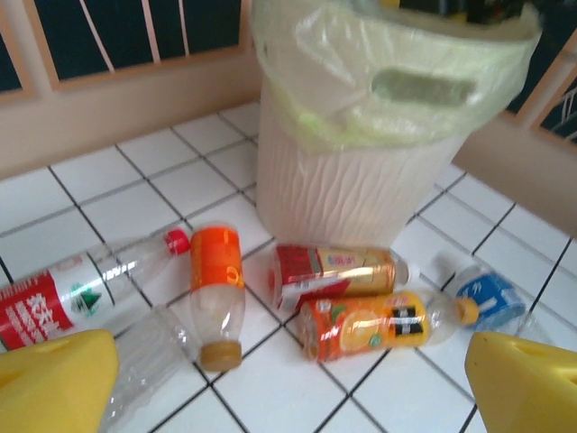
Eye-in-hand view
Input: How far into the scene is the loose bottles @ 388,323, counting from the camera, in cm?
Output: About 36.4 cm from the camera.
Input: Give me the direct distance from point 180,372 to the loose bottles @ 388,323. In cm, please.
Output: Straight line: 21.4 cm.
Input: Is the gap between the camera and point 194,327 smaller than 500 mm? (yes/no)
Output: Yes.
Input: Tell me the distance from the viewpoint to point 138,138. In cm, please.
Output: Its depth is about 59.1 cm.
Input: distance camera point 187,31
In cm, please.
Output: It's roughly 55.6 cm from the lens.
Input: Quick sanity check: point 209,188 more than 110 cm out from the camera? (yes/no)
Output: No.
